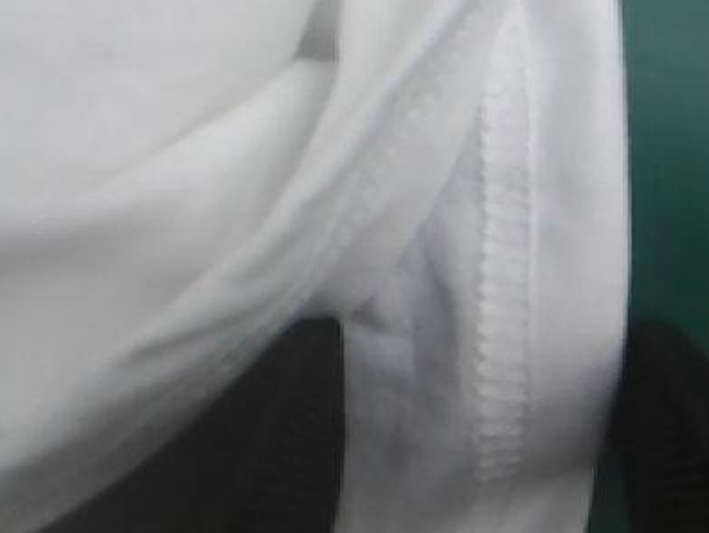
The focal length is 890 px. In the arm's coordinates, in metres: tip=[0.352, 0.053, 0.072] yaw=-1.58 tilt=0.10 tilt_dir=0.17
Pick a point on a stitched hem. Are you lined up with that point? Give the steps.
Stitched hem: pixel (499, 283)
Where the gripper would land: (484, 384)
Gap right in the picture: about 0.002 m
Gap up in the picture: about 0.019 m
Picture right, in the arm's axes = (cos(yaw), sin(yaw)) = (cos(-1.58), sin(-1.58)) = (-0.009, -1.000)
Picture up, in the arm's axes = (-sin(yaw), cos(yaw)) = (1.000, -0.009)
Move = gap right * picture right + gap up * picture up = 0.002 * (-0.009, -1.000) + 0.019 * (1.000, -0.009) = (0.019, -0.002) m
Goal = tip + move = (0.352, 0.053) + (0.019, -0.002) = (0.371, 0.051) m
Distance to move = sqrt(0.019^2 + (-0.002)^2) = 0.019 m
Lined up (within 0.02 m)? 0.019 < 0.02, so yes
